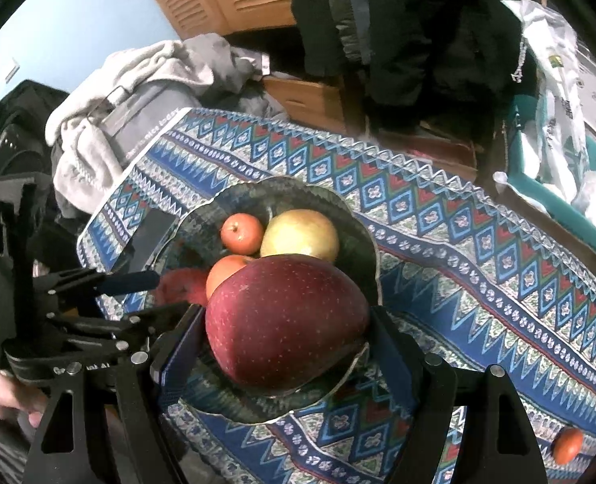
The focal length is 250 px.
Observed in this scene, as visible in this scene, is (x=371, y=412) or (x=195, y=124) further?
(x=195, y=124)

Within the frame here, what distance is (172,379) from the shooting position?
0.068 metres

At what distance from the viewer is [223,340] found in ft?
0.287

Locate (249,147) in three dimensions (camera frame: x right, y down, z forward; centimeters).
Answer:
(-7.1, -14.1, 34.5)

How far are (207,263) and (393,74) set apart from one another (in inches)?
16.92

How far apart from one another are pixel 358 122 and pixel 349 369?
0.779 m

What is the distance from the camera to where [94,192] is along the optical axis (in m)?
0.385

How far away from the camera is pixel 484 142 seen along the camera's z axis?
18.13 inches

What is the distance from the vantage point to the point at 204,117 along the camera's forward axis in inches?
16.19

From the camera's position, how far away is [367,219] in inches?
10.24

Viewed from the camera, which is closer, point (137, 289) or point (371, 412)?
point (371, 412)

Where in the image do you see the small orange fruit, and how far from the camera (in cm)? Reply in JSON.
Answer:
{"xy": [241, 233], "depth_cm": 25.2}

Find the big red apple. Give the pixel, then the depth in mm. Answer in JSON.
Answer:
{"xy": [284, 322], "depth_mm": 87}

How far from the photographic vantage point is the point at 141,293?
288 millimetres

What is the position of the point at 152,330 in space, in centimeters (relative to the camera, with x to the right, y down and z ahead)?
(-8.9, 5.5, 12.6)

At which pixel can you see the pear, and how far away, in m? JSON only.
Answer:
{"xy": [303, 234], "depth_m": 0.205}

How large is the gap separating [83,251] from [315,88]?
0.745 meters

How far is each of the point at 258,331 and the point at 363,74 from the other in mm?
559

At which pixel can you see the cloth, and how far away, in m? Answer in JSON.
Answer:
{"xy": [476, 246], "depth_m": 0.191}

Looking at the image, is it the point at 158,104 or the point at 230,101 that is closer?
the point at 158,104

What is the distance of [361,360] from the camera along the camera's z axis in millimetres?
178

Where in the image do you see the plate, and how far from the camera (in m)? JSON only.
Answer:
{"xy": [361, 234], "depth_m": 0.202}
